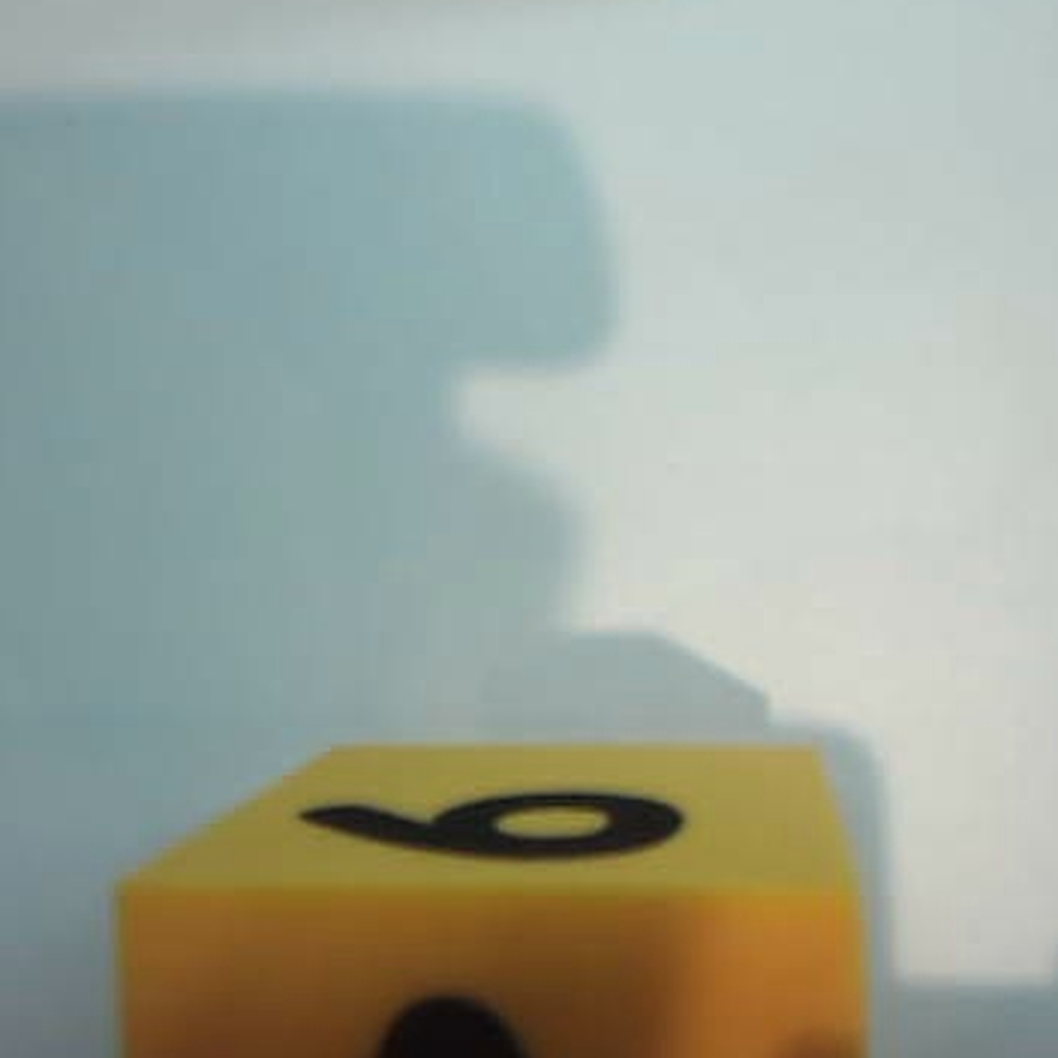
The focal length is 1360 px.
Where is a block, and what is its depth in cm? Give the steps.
Pixel: (494, 1020)
Opposite edges: (124, 1024), (864, 1024)
Size in the image = 864 − 124 = 740 px
Real size ≈ 4.7 cm
Depth = focal length × real size ÷ size in the image = 1360 × 4.7 ÷ 740 = 8.6 cm
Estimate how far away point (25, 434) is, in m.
0.155
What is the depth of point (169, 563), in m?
0.156
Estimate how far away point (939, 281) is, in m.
0.152
